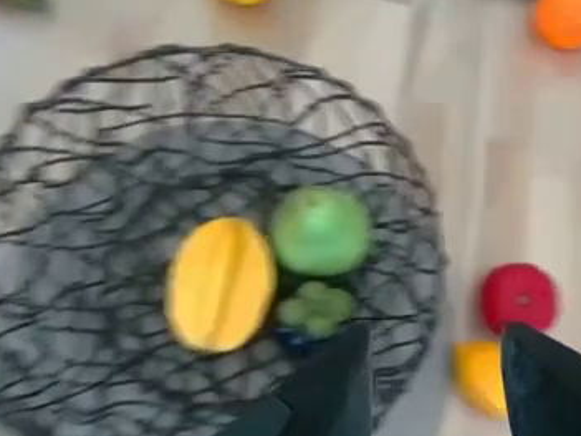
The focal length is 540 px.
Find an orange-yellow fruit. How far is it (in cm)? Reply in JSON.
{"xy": [220, 274], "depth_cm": 38.2}
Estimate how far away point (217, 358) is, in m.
0.436
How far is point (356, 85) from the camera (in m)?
0.534
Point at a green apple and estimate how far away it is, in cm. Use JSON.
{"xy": [320, 224], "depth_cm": 38.7}
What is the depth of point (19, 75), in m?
0.478
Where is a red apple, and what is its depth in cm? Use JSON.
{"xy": [518, 292], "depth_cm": 44.5}
